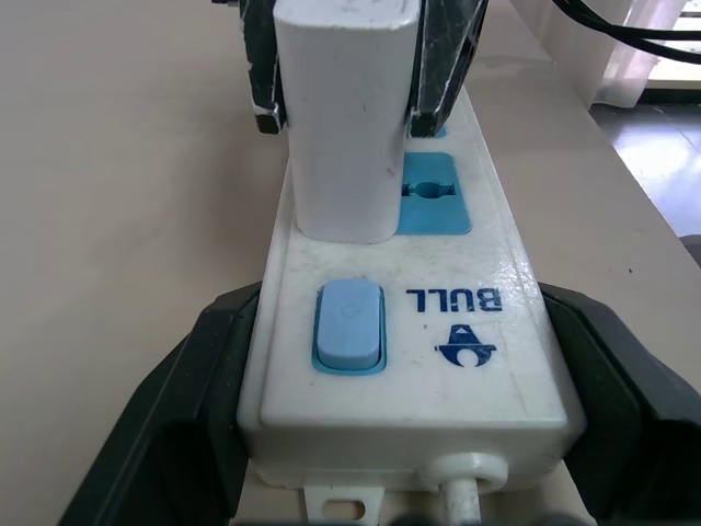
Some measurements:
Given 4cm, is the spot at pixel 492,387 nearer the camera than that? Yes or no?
no
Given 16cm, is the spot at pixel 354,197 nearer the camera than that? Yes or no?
yes
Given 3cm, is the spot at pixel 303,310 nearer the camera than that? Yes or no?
no
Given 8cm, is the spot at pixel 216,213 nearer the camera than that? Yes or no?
no
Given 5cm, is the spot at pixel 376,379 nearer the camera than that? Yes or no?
no
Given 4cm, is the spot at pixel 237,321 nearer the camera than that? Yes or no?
no
